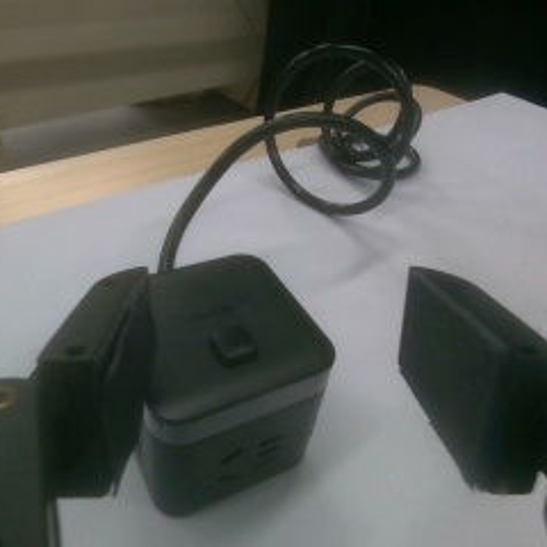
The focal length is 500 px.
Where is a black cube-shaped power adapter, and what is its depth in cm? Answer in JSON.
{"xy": [245, 352], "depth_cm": 14.2}
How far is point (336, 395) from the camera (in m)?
0.206
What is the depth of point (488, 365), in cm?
7.3
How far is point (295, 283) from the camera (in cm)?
25.9
